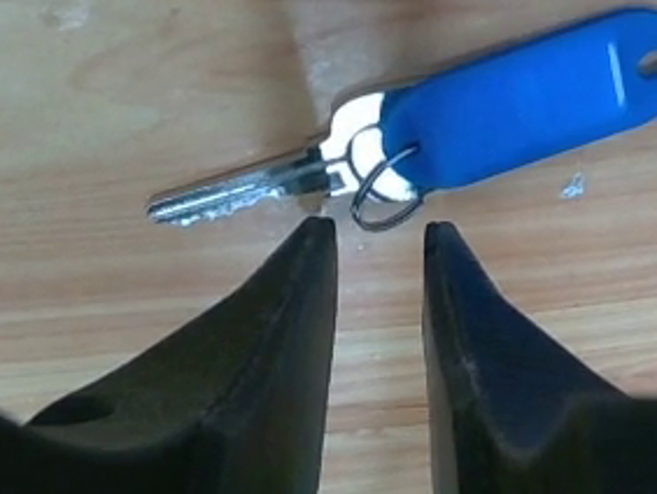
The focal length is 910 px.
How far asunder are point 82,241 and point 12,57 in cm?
4.1

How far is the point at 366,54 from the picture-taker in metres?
0.126

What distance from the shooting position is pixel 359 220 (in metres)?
0.157

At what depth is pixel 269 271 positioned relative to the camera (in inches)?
4.77

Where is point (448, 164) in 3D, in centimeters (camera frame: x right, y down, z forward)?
(1.9, -1.3, 14.0)

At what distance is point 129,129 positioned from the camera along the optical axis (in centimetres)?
13.4

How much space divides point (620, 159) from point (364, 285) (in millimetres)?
53

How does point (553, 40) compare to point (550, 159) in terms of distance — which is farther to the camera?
point (550, 159)

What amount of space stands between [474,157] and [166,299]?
64 millimetres

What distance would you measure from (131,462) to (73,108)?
8.9 cm

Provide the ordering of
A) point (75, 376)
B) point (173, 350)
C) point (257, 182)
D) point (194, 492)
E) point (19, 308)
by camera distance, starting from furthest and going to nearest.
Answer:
point (75, 376) > point (19, 308) > point (257, 182) > point (173, 350) > point (194, 492)

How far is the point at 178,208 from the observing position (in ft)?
0.490

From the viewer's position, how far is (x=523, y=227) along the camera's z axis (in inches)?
6.47

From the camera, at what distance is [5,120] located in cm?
13.0

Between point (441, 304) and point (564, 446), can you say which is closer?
point (564, 446)

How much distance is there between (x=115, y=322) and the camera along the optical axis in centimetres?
17.5

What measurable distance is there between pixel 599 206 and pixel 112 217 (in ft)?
0.278

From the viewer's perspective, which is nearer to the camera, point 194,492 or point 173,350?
point 194,492

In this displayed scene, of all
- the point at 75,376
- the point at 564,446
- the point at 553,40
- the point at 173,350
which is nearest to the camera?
the point at 564,446

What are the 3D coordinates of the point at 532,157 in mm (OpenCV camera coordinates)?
(32, -14, 141)

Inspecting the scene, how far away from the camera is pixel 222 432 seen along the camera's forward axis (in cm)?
7.3

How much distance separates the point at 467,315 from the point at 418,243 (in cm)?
6.3

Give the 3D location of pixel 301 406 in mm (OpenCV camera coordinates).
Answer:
(-3, 20, 118)
